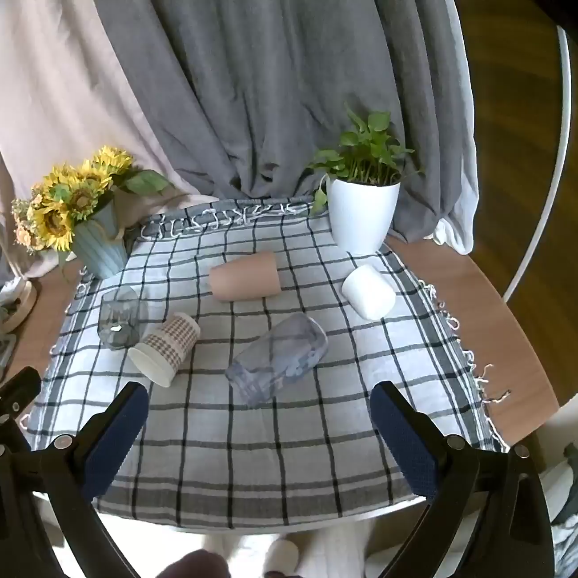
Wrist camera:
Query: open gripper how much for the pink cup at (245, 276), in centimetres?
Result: 6.7 centimetres
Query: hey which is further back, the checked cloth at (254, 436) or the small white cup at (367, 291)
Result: the small white cup
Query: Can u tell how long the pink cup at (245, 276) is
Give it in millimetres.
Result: 106 millimetres
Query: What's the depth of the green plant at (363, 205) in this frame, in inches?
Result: 16.3 inches
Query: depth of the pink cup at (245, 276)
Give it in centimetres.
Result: 41.3 centimetres
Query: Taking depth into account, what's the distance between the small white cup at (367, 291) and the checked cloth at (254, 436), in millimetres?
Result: 245 millimetres
